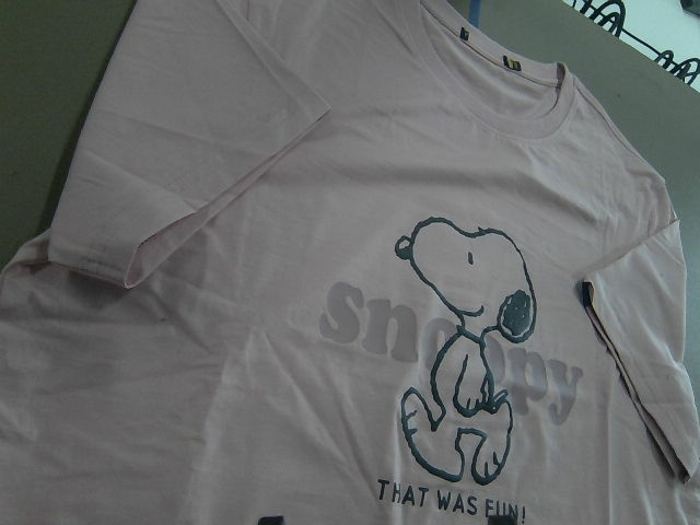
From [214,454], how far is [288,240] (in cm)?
11.9

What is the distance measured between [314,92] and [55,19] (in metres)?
0.147

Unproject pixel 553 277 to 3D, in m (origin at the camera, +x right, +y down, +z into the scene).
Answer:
(0.155, 0.009, 0.389)

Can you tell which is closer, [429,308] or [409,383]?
[409,383]

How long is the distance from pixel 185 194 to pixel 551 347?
271mm

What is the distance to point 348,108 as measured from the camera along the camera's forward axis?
0.339 metres

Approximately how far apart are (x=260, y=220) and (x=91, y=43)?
128 mm

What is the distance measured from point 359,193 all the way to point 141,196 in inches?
5.14

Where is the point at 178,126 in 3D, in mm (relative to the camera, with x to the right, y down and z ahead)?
(-94, -77, 280)

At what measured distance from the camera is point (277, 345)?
27.2 cm

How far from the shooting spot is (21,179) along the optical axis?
0.778ft

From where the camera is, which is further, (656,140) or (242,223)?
(656,140)

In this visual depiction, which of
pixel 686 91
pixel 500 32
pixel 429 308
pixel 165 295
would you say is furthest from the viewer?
pixel 686 91

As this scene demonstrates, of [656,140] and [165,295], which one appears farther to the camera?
[656,140]

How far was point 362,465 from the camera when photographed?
0.276m

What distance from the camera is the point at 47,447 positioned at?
213 millimetres

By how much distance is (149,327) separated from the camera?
0.245 m

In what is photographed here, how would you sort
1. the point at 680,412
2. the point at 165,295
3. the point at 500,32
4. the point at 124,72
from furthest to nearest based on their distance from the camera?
the point at 500,32, the point at 680,412, the point at 124,72, the point at 165,295

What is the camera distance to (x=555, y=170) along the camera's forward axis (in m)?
0.424

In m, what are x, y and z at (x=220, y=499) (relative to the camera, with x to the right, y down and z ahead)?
(-0.061, 0.110, 0.240)

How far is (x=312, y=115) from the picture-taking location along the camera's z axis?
0.323 metres

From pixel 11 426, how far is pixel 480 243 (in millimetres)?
291

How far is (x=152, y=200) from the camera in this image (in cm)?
25.9
